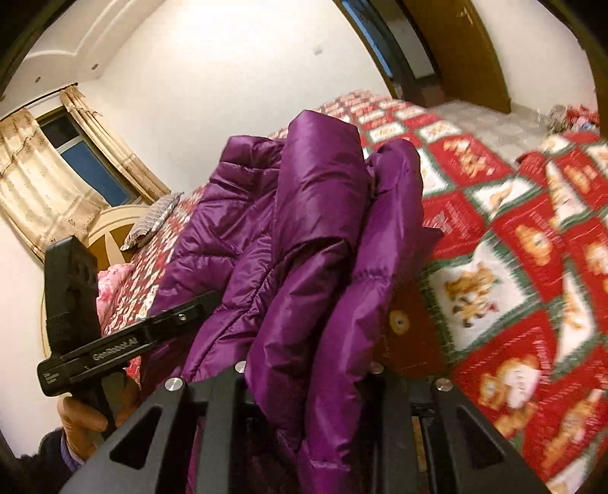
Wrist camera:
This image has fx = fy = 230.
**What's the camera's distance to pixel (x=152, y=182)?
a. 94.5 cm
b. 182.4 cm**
b

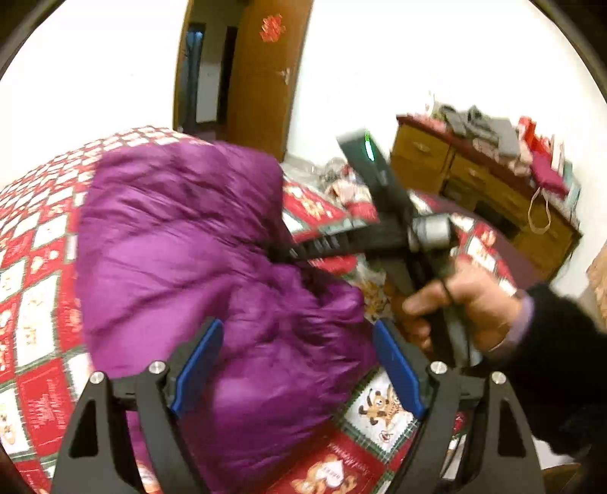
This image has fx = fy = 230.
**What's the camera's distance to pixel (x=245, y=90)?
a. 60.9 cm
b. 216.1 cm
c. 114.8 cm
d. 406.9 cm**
b

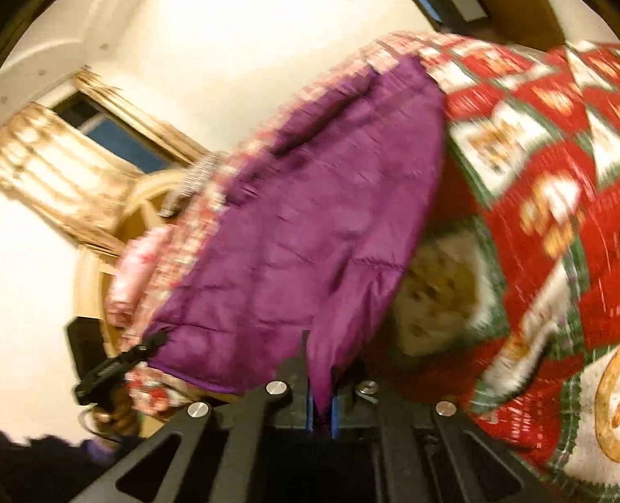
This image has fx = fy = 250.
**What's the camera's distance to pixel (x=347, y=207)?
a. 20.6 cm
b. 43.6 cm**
a

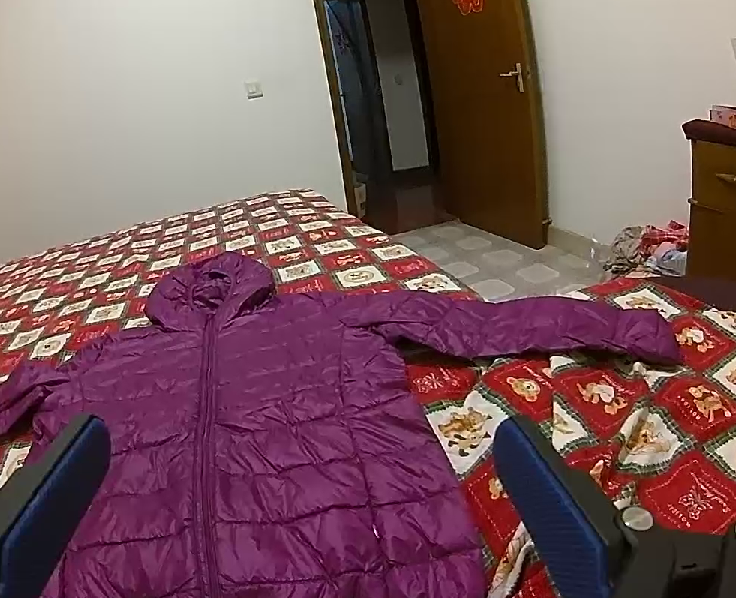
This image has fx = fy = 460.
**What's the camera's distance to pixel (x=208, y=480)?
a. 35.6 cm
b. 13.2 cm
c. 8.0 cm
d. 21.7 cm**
a

